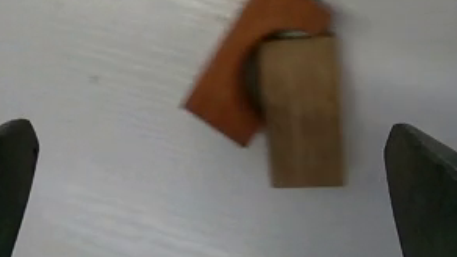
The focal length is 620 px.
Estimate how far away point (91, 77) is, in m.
0.272
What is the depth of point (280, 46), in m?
0.239
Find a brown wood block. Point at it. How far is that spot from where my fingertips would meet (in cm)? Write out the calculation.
Where the fingertips would meet: pixel (207, 138), depth ≈ 14.9 cm
Brown wood block: pixel (299, 68), depth ≈ 23.9 cm
Forward = object depth − fingertip depth = 23.9 − 14.9 = 9.0 cm
Right of the fingertips ≈ 3.2 cm
Down from the fingertips ≈ -1.6 cm
Straight-line distance = √(forward² + right² + down²) = √(9.0² + 3.2² + (-1.6)²) = 9.7 cm
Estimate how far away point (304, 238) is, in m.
0.260
